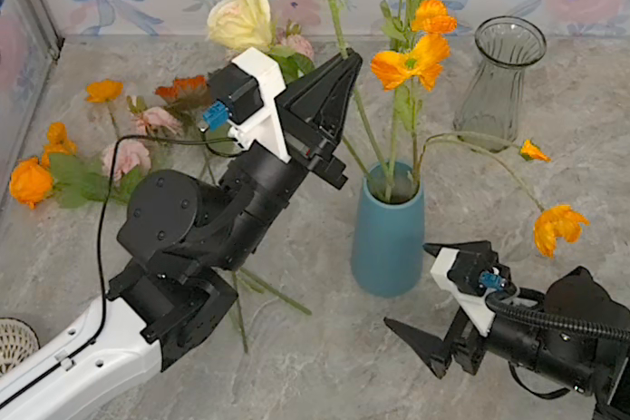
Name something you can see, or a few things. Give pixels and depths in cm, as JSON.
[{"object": "teal ceramic vase", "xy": [391, 208], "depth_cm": 77.4}, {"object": "orange ranunculus flower stem", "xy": [33, 179], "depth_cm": 99.6}, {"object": "clear glass vase", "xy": [488, 113], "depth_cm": 111.4}]
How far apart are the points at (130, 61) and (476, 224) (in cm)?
66.0
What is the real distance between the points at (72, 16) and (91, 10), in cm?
3.9
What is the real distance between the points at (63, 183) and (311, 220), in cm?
37.7
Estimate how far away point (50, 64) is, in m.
1.26
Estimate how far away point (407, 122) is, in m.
0.71
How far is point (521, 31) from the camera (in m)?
0.97
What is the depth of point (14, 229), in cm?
99.7
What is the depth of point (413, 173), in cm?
78.9
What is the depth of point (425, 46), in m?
0.65
